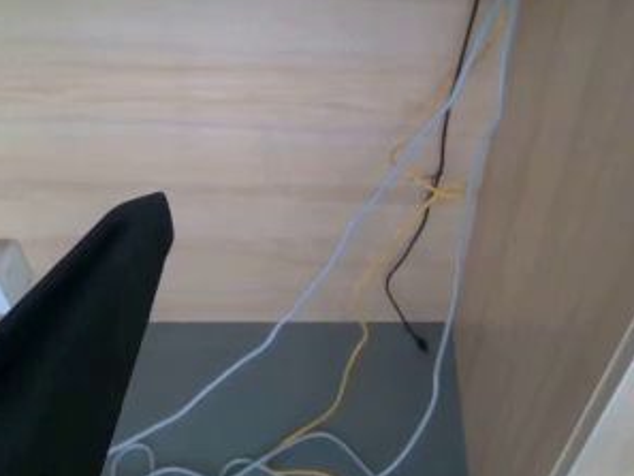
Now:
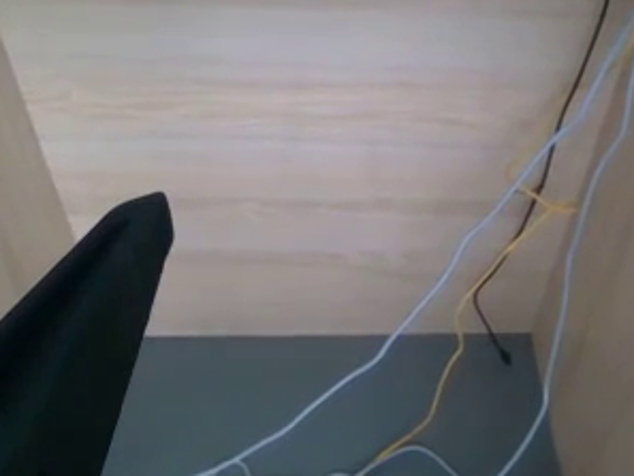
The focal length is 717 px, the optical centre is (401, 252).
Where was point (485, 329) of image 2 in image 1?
[399, 318]
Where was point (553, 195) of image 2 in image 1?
[445, 180]
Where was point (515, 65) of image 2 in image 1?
[396, 48]
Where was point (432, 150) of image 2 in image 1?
[324, 135]
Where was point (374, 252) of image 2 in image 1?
[281, 238]
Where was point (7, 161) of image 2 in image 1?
out of view
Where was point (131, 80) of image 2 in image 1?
[13, 61]
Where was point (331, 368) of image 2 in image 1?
[245, 354]
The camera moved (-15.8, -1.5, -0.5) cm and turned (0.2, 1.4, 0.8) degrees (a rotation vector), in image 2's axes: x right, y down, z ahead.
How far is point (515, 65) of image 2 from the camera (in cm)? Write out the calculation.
Match in image 1: (396, 48)
Lens distortion: small
Without the rotation = (396, 48) rotated by (-0.2, -1.4, -0.8) degrees = (376, 51)
Shift in x = 376 − 515 = -139 px
Pixels from centre = 376 − 401 = -25 px
Depth = (focal length × move right − pixels from centre × move ahead) / shift = (717 × (-15.8) − (-25) × (-0.5)) / (-139) = (-11328.6 − 12.5) / (-139) = -11341.1 / (-139) = 81.6 cm
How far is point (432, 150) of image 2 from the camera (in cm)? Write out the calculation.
Match in image 1: (324, 135)
Lens distortion: small
Without the rotation = (324, 135) rotated by (-0.2, -1.4, -0.8) degrees = (305, 138)
Shift in x = 305 − 432 = -127 px
Pixels from centre = 305 − 401 = -96 px
Depth = (focal length × move right − pixels from centre × move ahead) / shift = (717 × (-15.8) − (-96) × (-0.5)) / (-127) = (-11328.6 − 48) / (-127) = -11376.6 / (-127) = 89.6 cm
